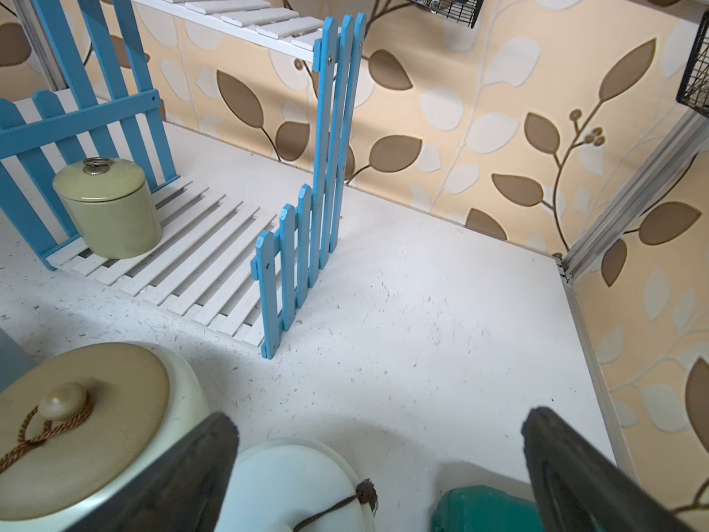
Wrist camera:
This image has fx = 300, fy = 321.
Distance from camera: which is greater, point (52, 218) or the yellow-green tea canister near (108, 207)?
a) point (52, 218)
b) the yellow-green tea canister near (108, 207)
a)
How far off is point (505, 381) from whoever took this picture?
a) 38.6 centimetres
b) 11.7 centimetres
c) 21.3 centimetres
a)
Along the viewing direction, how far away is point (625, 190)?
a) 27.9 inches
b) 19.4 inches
b)
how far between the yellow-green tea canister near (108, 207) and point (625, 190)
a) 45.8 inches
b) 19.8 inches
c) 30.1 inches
c)
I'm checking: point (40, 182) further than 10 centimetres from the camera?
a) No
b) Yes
b)
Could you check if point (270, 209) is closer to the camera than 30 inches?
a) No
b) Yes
b)
